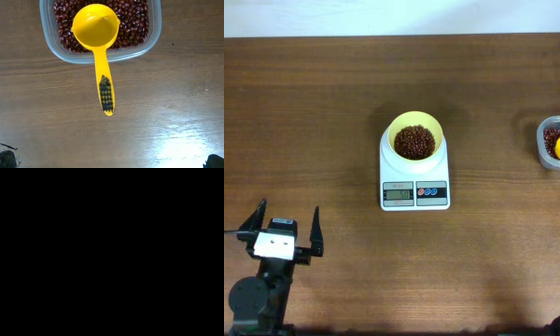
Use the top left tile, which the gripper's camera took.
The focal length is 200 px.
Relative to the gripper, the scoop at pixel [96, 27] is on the left.
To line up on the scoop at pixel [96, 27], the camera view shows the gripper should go up.
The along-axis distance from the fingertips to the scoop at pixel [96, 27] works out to 219mm.
